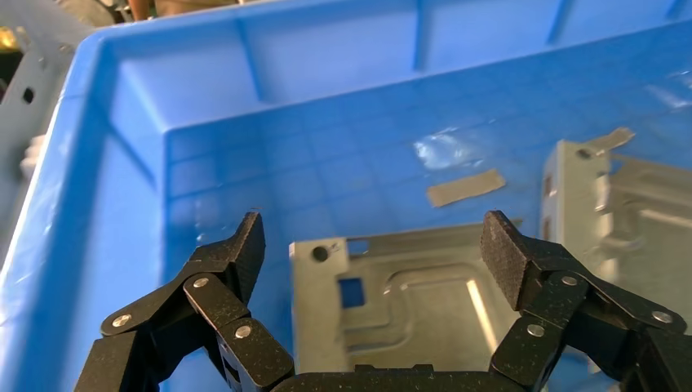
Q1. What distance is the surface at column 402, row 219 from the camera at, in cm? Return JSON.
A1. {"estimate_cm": 21.9}

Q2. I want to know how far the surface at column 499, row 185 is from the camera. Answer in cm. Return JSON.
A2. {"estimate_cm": 23.0}

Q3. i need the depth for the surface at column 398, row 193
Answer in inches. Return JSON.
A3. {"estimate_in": 9.1}

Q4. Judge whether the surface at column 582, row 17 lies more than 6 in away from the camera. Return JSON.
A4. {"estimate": true}

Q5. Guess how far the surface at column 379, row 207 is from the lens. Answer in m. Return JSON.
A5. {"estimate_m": 0.225}

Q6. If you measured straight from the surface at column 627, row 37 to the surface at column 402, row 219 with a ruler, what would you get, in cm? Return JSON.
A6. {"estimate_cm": 28.1}

